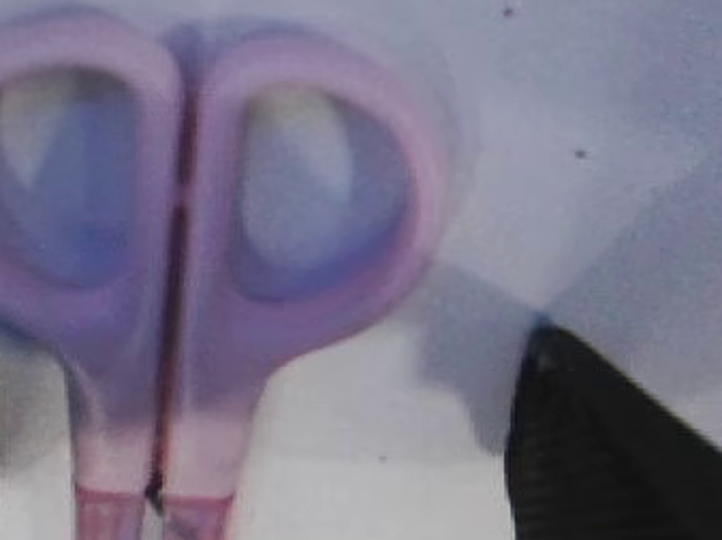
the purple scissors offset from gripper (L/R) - Left by 8 millimeters.
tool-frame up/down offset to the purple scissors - Up by 8 millimeters.
